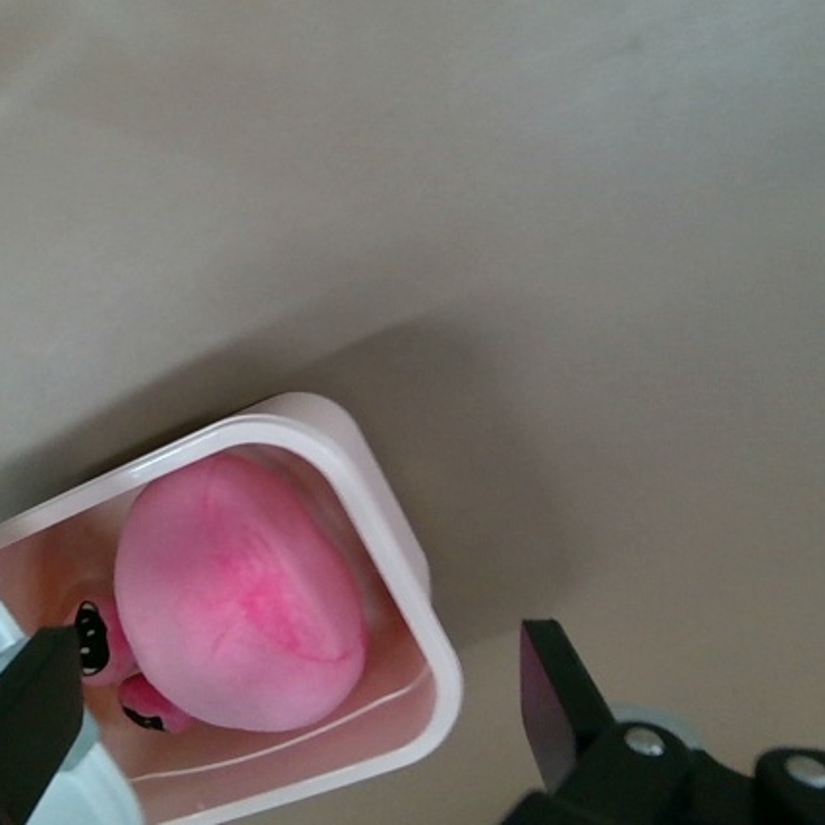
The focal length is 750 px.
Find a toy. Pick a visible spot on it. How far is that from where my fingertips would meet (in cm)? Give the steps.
Where the fingertips would meet: pixel (303, 636), depth ~ 16.4 cm
Toy: pixel (263, 655), depth ~ 45.8 cm
Ahead = object depth - fingertip depth = 45.8 - 16.4 = 29.4 cm
Right of the fingertips ~ -4.4 cm
Down from the fingertips ~ 11.9 cm
Straight-line distance = sqrt(ahead**2 + right**2 + down**2) = sqrt(29.4**2 + (-4.4)**2 + 11.9**2) = 32.0 cm
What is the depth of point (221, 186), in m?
0.51
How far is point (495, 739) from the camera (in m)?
0.60
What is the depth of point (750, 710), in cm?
55.9
